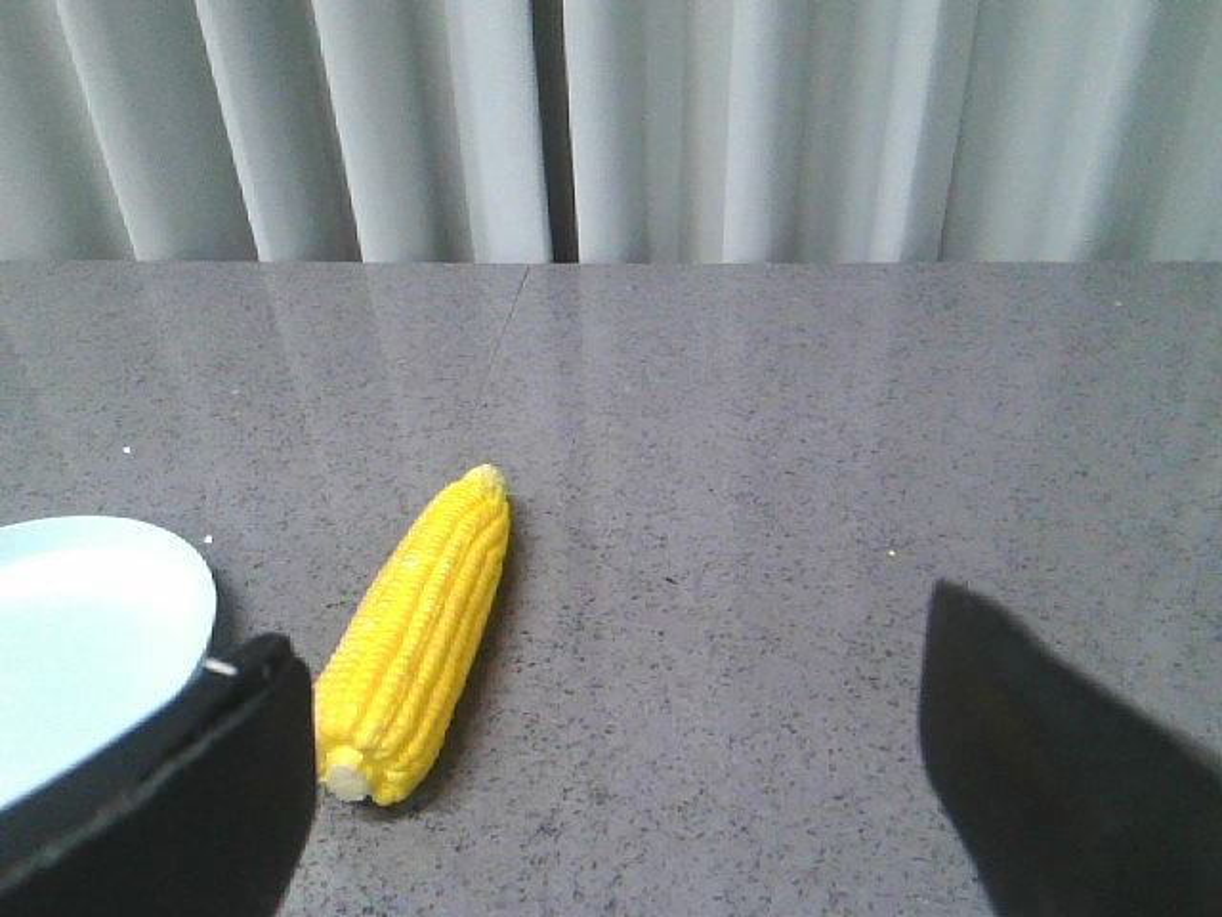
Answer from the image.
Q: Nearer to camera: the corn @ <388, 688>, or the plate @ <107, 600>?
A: The corn
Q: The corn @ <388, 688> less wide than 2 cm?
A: No
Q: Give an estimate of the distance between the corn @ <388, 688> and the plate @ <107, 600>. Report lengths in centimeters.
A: 18.5 cm
